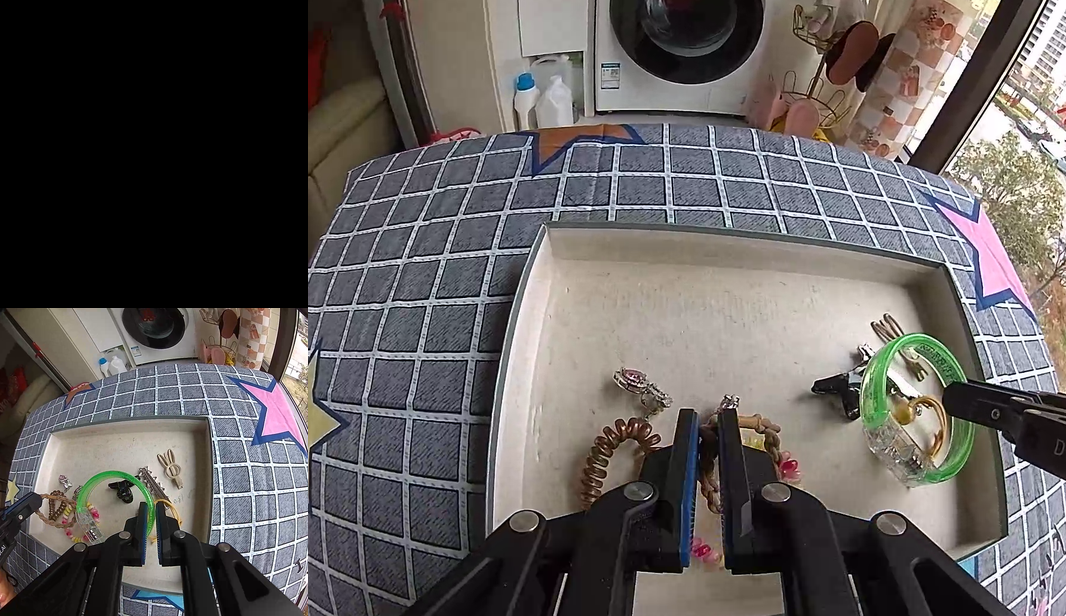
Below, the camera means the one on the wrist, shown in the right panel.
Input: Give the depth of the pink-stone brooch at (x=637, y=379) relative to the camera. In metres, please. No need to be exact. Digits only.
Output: 0.19
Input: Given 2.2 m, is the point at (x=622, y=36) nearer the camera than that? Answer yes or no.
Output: yes
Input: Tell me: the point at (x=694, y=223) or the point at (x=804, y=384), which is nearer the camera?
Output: point at (x=804, y=384)
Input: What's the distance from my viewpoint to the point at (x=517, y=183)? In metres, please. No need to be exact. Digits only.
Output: 0.27
